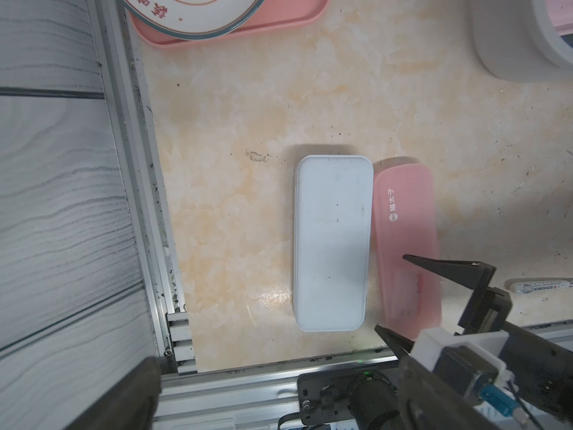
Bucketing x into two bins where bin 0 is the right half, which does the metal spoon near <526, 287> fall in, column 0 or column 1? Answer: column 0
Should a centred tool travel towards or away from the right side of the frame to grab the metal spoon near <526, 287>? Answer: towards
